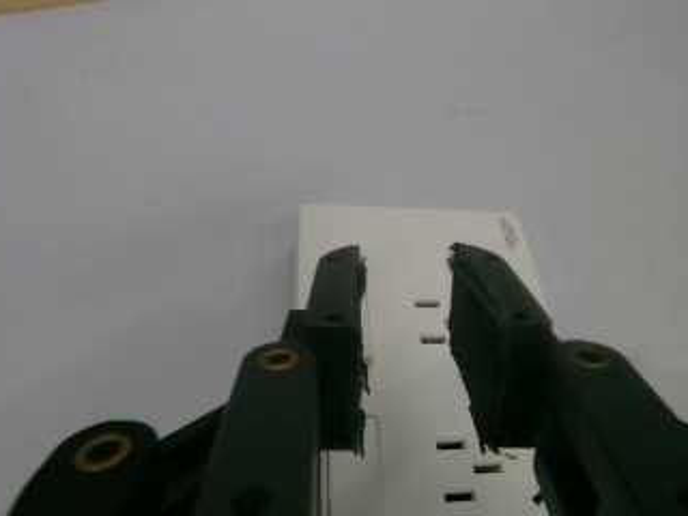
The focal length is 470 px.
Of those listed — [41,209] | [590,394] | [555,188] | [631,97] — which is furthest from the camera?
[631,97]

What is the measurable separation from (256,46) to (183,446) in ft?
0.842

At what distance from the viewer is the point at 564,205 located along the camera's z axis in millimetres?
222

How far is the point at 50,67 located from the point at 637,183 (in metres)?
0.307

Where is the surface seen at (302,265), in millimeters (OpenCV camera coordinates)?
(-14, 2, 155)

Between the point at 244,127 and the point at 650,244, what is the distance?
0.201 metres

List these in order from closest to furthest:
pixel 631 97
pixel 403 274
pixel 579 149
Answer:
pixel 403 274 < pixel 579 149 < pixel 631 97

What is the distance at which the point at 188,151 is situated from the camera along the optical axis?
0.707 feet

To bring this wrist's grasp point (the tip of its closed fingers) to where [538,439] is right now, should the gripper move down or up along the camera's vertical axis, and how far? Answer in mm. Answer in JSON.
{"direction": "down", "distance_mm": 22}

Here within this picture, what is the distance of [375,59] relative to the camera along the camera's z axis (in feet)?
0.916

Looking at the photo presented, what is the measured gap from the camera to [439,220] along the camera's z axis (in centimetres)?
17.4

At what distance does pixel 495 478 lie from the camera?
0.396 feet

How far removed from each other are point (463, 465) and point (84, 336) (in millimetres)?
127

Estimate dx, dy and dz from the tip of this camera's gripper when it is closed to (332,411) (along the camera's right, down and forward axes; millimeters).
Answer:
(-15, 19, -33)

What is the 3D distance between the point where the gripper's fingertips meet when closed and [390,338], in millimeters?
34

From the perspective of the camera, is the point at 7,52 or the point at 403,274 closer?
the point at 403,274

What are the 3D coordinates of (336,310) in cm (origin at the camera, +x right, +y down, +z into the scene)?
(-0.1, 0.9, 8.1)

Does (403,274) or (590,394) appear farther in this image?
(403,274)

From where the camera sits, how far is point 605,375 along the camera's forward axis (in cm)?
6.6

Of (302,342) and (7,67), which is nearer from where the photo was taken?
(302,342)

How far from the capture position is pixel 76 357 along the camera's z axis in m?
0.153

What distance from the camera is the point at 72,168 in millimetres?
202

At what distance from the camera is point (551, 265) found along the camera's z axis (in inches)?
7.83

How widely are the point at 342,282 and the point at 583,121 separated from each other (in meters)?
0.240

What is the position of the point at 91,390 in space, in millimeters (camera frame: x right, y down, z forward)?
(-79, 41, 148)

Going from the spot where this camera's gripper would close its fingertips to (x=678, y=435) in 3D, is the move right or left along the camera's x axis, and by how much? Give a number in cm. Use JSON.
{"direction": "right", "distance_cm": 2.7}
